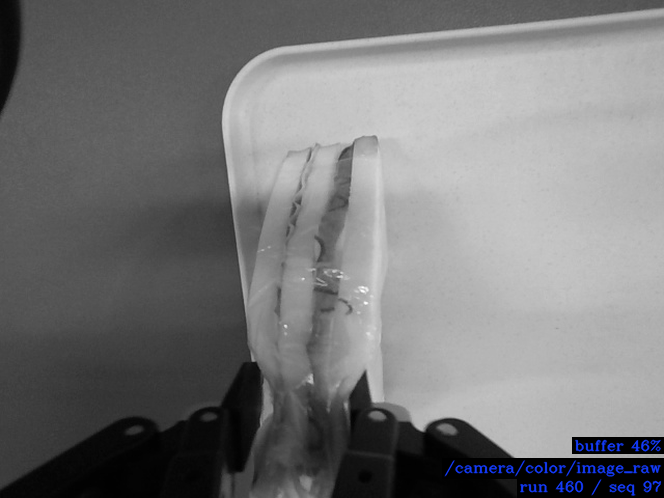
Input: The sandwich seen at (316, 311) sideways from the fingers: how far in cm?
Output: right: 0.6 cm
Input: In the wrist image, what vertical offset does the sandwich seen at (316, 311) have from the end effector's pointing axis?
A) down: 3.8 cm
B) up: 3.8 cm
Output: B
